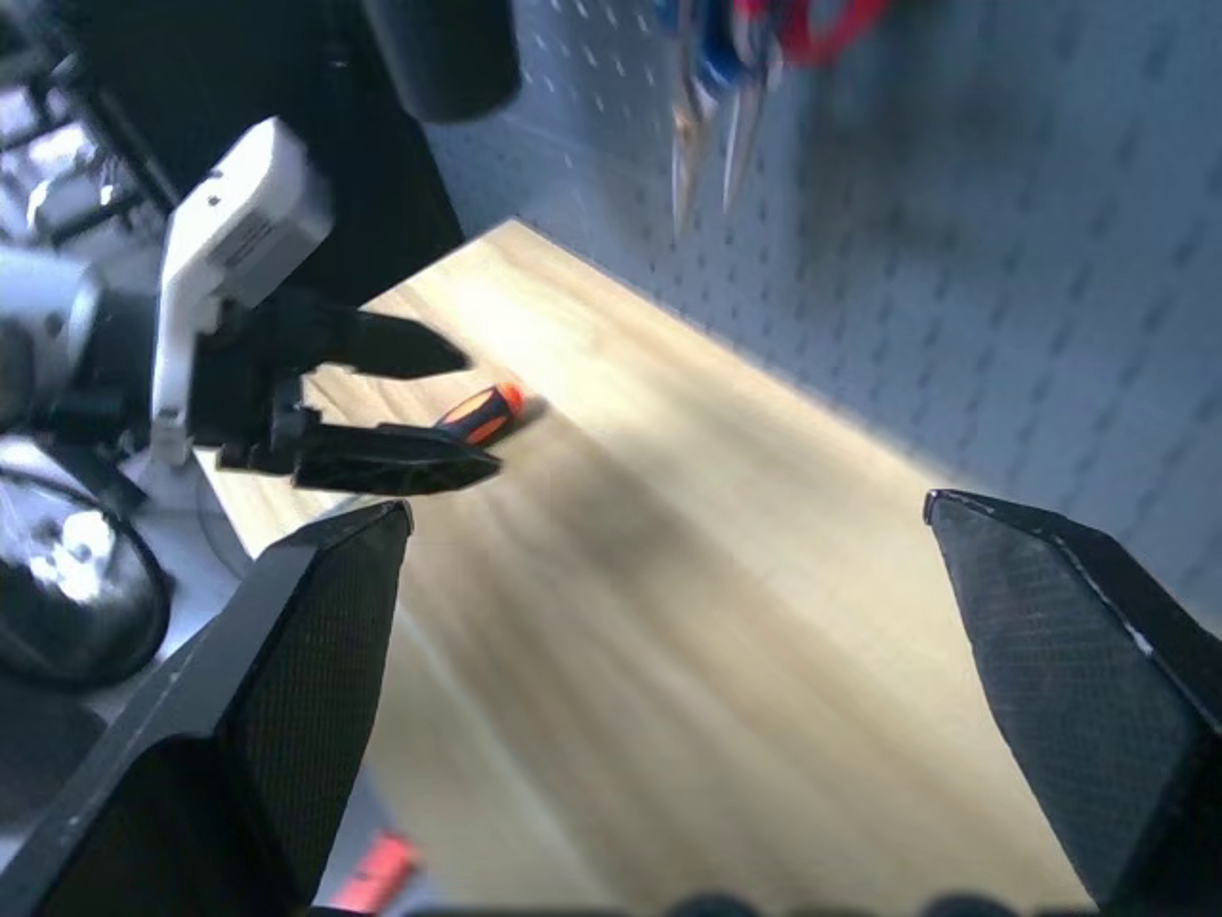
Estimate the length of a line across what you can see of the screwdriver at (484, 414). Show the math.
Physical size: about 3.0 cm
Endpoints: (470, 395), (499, 436)
Size in the image = sqrt((499 - 470)^2 + (436 - 395)^2) = 50 px
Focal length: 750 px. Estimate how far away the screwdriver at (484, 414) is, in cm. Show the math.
Depth = focal length * physical size / size in the image = 750 * 3.0 / 50 = 45.0 cm
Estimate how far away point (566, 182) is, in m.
0.51
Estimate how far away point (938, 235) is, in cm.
27.7
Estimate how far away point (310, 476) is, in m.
0.26
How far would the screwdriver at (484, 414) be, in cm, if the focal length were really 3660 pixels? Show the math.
Depth = focal length * physical size / size in the image = 3660 * 3.0 / 50 = 219.6 cm
